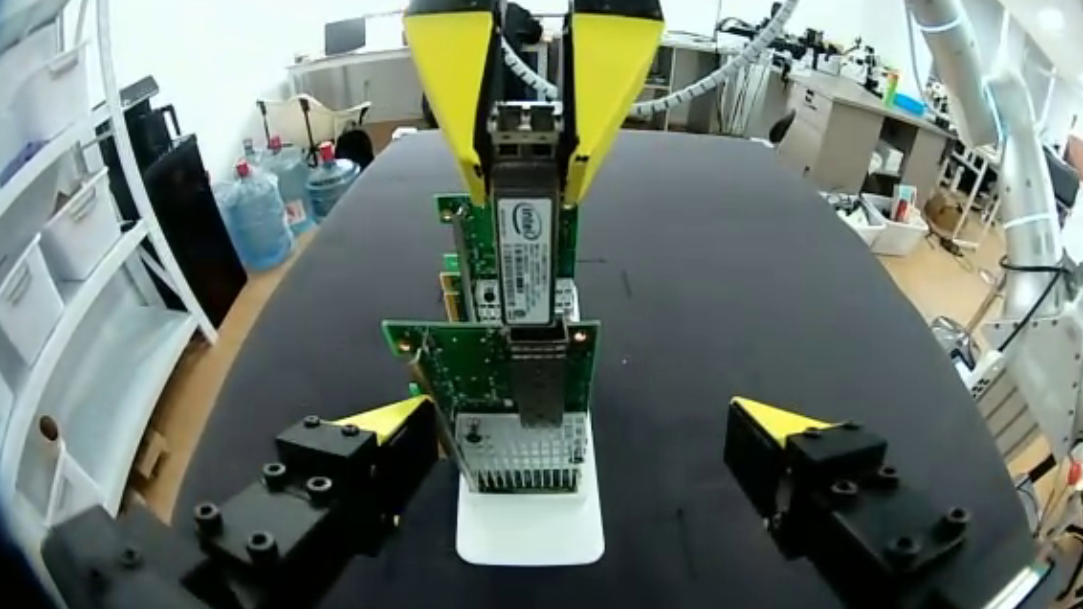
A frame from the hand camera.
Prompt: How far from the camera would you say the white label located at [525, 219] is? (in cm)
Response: 9.6 cm

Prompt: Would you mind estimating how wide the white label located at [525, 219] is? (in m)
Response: 0.012 m

